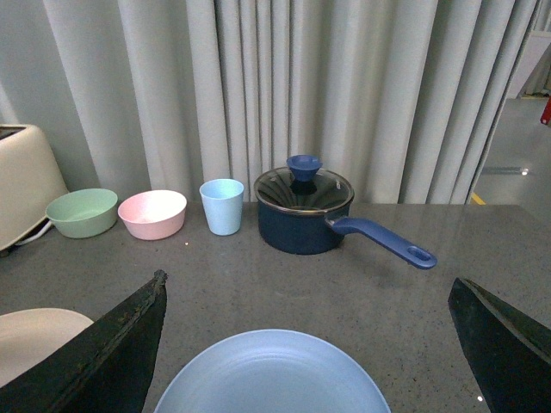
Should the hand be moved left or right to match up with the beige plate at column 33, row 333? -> Left.
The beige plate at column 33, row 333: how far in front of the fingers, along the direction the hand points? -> Around 7.8 inches.
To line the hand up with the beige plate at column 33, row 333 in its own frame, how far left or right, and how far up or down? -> 11.7 inches left, 10.2 inches down.
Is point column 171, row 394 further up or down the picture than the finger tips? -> Down.
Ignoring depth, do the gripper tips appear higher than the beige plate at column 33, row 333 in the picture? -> Yes.
